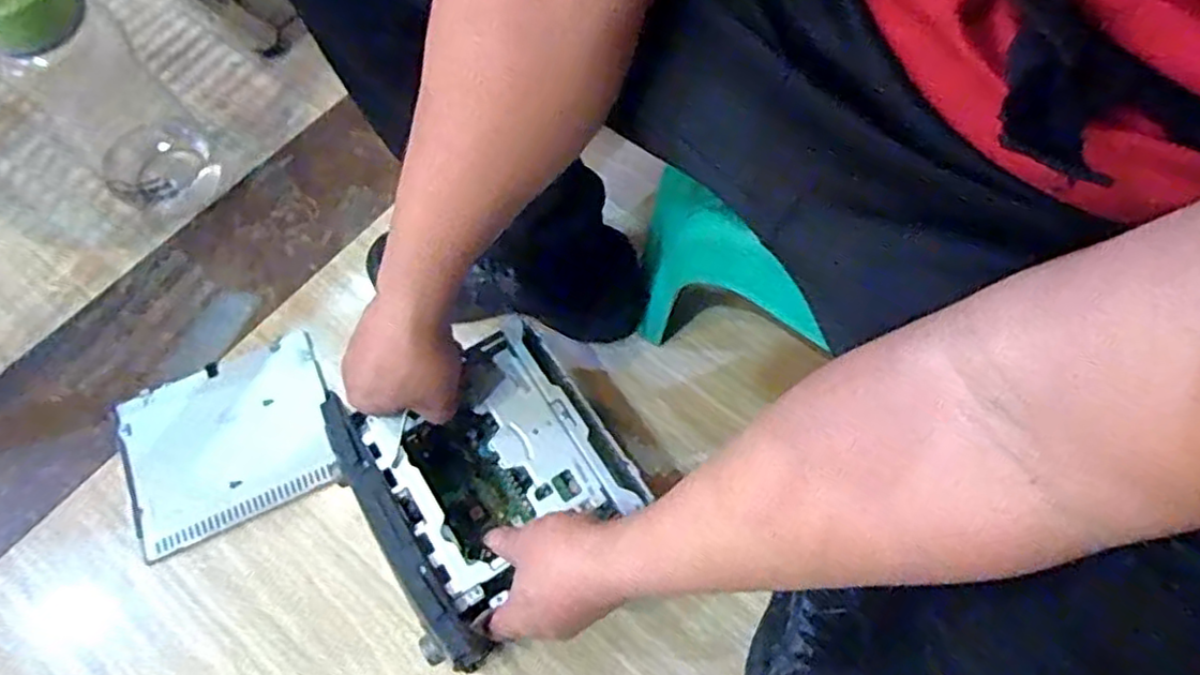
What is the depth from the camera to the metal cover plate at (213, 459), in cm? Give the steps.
Edge pixels: (127, 483), (326, 398)
Real size across the view: about 19.4 cm
Size in pixels = sqrt((326 - 127)^2 + (483 - 398)^2) = 216 px
Focal length: about 710 px
Distance from the camera = focal length * real size / size in pixels = 710 * 19.4 / 216 = 63.8 cm
